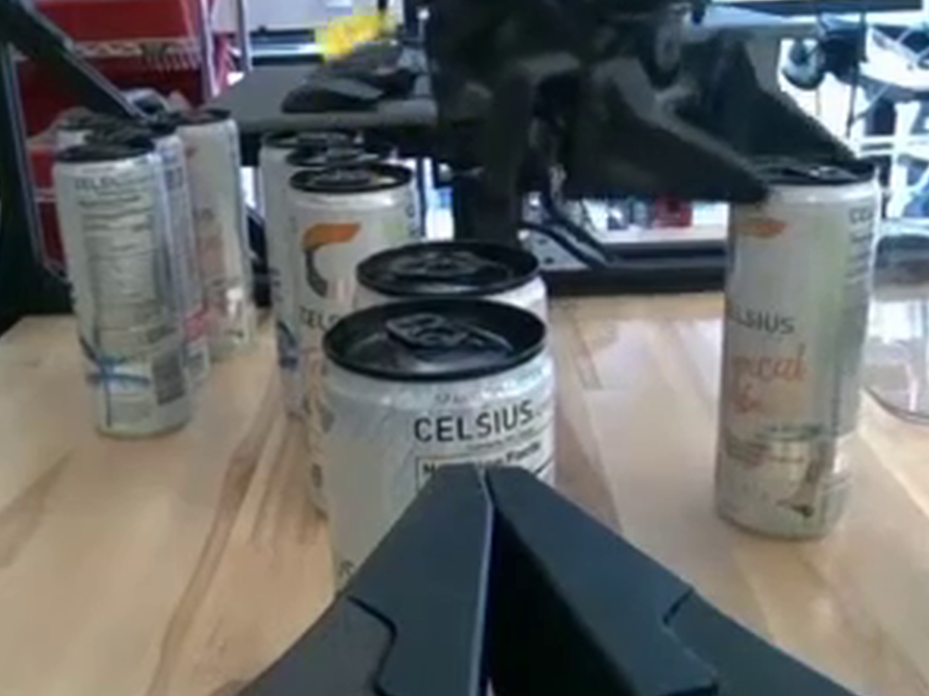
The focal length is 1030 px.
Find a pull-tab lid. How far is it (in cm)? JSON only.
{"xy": [429, 341], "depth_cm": 22.8}
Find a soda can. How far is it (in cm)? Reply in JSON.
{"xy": [801, 237], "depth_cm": 38.5}
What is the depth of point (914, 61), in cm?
254.4
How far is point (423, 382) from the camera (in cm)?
21.9
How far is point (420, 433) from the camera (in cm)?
22.0
